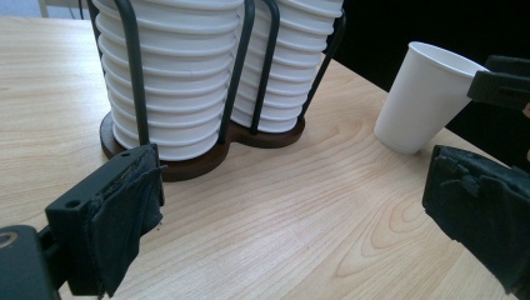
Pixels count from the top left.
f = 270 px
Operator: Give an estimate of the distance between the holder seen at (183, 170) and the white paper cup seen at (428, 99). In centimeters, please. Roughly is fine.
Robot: 25
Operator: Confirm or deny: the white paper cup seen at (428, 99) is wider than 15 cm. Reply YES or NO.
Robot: NO
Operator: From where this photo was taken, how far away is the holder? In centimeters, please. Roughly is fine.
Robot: 20
